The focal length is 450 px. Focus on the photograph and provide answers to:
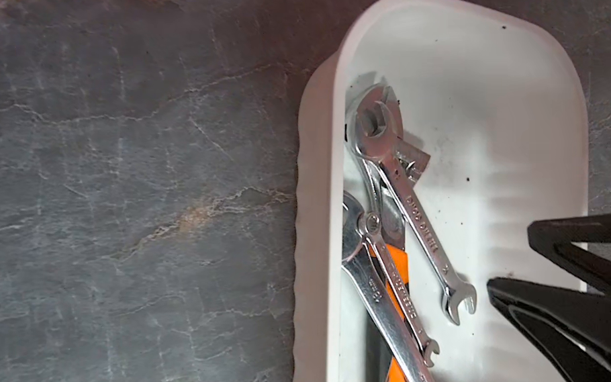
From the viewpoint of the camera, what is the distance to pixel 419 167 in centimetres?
26.2

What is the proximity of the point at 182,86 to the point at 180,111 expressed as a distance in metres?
0.01

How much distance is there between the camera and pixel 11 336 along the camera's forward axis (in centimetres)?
19.2

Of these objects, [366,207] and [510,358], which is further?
[510,358]

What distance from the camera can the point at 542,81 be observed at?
0.827 ft

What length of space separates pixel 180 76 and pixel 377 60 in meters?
0.11

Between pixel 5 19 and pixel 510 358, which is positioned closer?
pixel 5 19

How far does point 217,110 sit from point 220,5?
49mm

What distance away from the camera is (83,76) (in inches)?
8.00

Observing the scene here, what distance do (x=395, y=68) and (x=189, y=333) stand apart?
0.578 feet

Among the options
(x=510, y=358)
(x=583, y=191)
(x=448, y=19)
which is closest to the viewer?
(x=448, y=19)

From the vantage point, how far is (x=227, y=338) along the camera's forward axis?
0.23 m

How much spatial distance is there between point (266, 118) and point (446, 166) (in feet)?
0.41

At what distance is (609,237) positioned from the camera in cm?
18.7

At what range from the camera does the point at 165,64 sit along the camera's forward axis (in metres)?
0.22

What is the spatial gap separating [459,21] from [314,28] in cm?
7.7

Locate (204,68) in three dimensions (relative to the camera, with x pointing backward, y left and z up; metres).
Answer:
(-0.225, 0.049, 0.056)

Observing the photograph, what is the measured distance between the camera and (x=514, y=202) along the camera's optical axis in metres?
0.28

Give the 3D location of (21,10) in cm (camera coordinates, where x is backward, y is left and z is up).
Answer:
(-19.4, 11.7, 7.0)

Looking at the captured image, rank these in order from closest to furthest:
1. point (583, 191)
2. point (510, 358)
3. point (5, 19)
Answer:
point (5, 19) → point (583, 191) → point (510, 358)

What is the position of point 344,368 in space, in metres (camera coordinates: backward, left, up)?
(-0.253, -0.022, -0.094)

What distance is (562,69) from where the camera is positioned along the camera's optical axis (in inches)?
9.49
